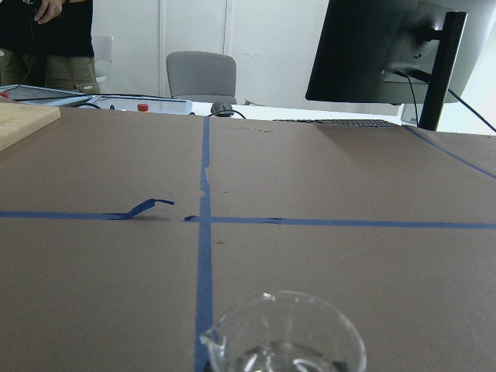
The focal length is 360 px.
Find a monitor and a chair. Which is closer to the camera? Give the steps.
Monitor: at (387, 47), depth ≈ 75.9 cm
Chair: at (201, 78), depth ≈ 213.5 cm
Comparison: 75.9 < 213.5
Closer to the camera: monitor
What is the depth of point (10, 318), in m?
0.194
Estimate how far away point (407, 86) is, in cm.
83.2
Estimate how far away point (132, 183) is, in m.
0.372
